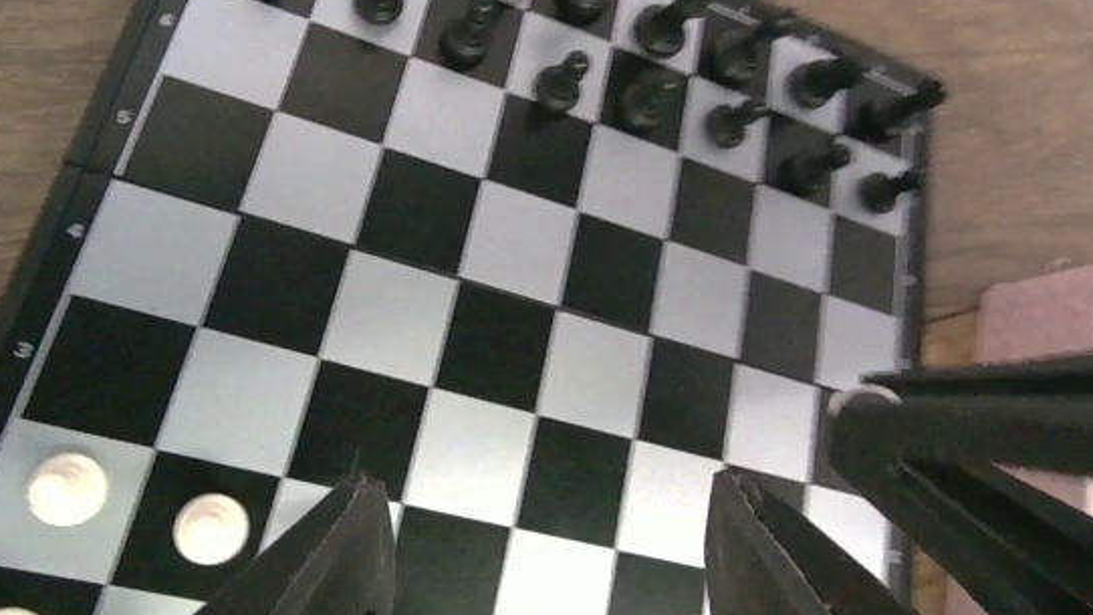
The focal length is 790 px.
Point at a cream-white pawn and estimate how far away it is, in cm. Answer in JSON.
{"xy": [212, 525], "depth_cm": 18.7}
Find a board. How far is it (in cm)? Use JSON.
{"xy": [321, 253], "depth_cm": 21.9}
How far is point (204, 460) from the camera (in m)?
0.196
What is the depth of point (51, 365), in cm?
19.0
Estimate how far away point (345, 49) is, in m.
0.238
